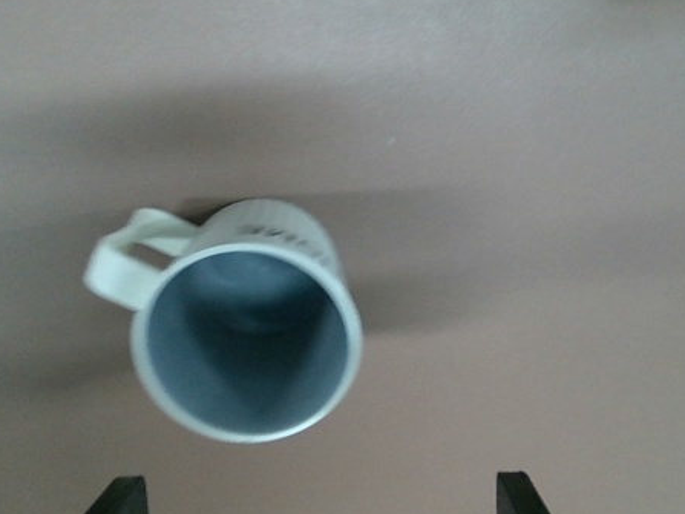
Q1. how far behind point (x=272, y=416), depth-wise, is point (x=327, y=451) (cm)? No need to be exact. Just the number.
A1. 10

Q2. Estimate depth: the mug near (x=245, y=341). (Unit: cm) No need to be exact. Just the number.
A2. 30

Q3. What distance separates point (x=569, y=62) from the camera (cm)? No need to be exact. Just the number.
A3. 28

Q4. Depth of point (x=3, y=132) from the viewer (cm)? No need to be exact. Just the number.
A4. 28

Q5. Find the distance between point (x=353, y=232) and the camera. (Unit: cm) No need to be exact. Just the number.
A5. 30

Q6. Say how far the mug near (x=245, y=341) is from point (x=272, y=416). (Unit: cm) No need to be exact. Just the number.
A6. 6

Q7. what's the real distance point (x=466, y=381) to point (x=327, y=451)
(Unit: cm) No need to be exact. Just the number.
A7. 9

